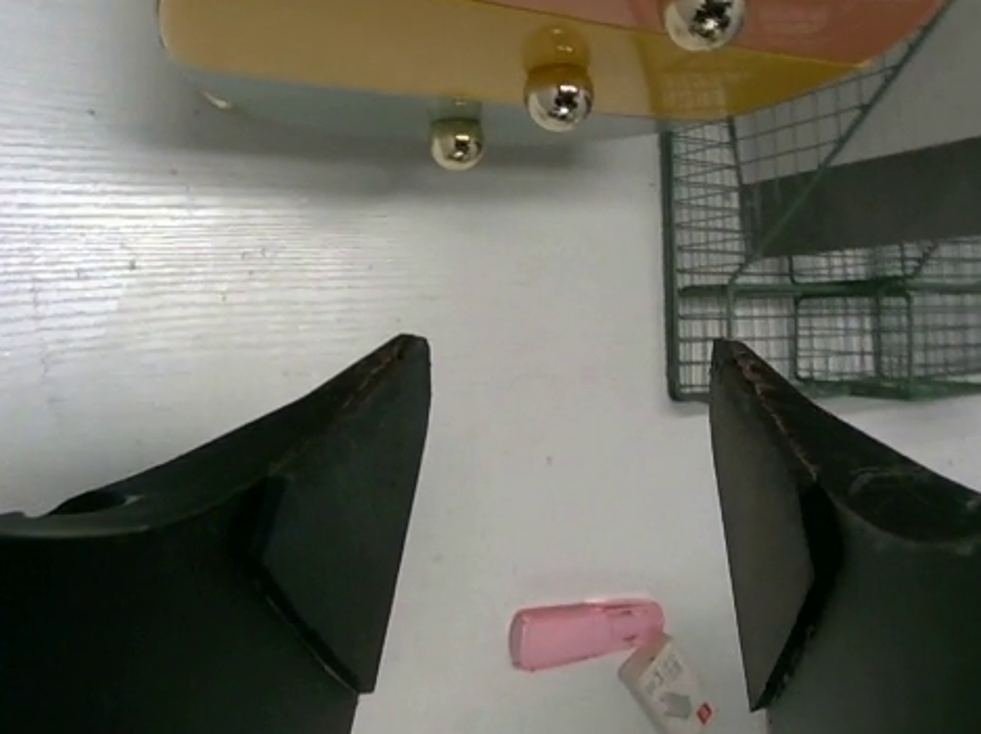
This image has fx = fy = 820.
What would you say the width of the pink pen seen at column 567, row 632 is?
The true width of the pink pen seen at column 567, row 632 is 27 mm.
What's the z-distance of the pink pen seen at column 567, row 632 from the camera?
The camera sees the pink pen seen at column 567, row 632 at a depth of 396 mm.
